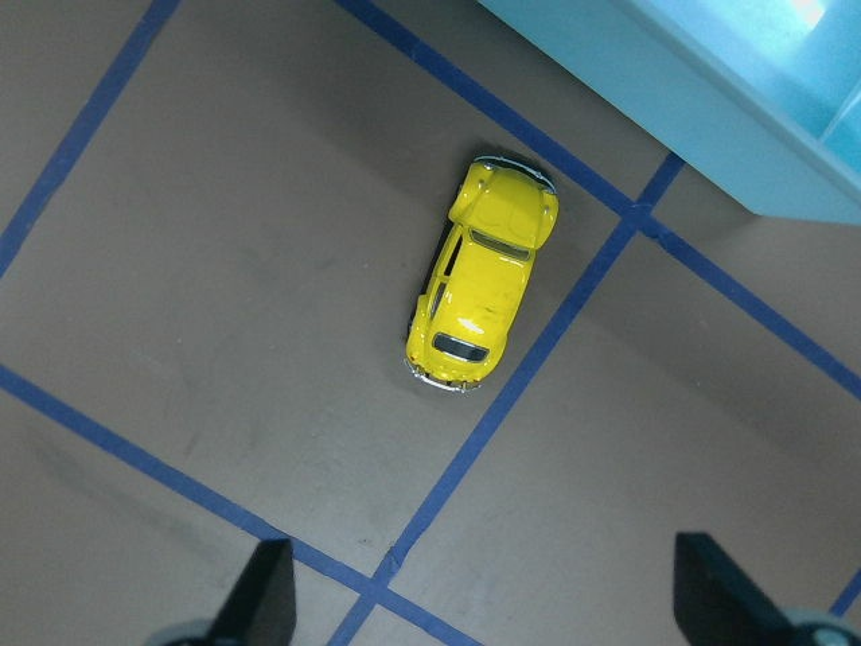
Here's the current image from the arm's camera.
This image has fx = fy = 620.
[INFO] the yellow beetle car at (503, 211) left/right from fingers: 0.8 inches right
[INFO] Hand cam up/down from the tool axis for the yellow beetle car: up
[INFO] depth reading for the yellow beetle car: 11.2 inches
